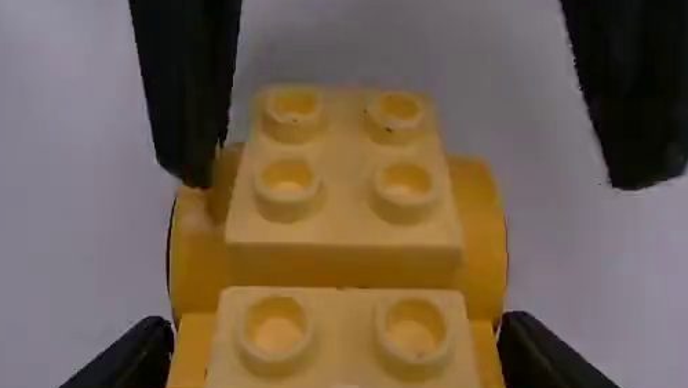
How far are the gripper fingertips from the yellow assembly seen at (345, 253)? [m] Approx. 0.028 metres
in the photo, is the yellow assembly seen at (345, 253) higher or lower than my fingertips Higher
